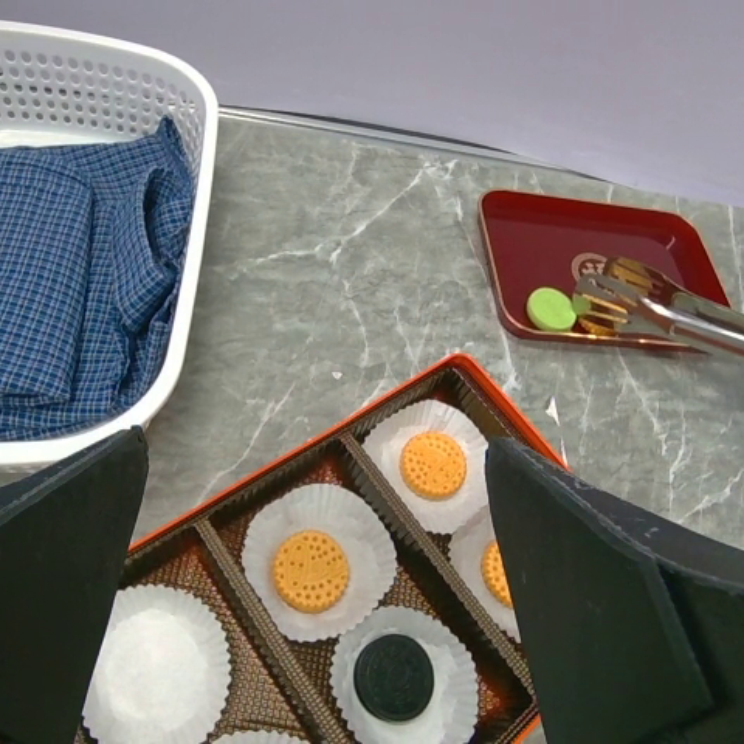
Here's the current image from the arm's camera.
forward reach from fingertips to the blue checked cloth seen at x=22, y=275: 0.22 m
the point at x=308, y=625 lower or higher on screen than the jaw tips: lower
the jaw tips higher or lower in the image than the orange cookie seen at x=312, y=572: higher
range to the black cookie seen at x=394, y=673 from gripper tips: 0.26 m
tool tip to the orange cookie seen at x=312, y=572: 0.24 m
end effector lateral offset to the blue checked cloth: left: 0.21 m
